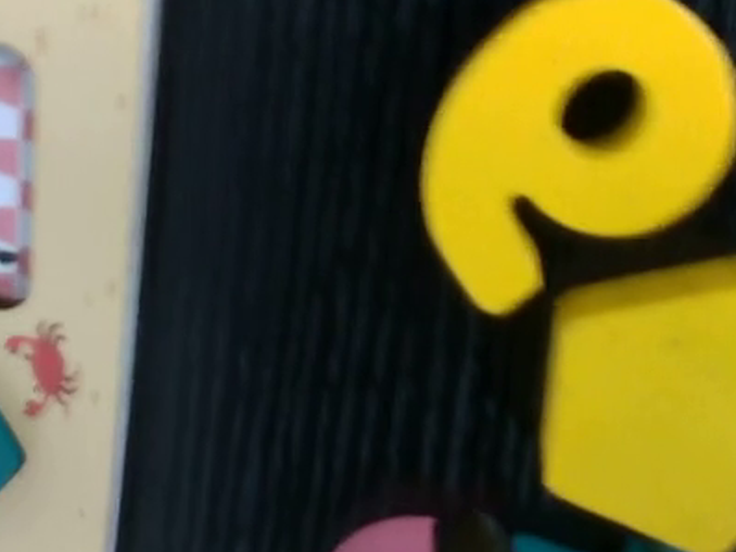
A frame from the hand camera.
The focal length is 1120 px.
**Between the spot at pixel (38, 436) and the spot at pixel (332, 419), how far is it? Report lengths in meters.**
0.039 m

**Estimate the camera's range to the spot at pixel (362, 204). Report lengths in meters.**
0.140 m

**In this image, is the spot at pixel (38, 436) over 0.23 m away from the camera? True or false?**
False

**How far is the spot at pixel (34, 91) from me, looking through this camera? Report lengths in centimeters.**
13.9 cm

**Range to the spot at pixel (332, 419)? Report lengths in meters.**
0.149 m

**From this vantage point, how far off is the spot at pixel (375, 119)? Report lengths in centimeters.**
13.6 cm

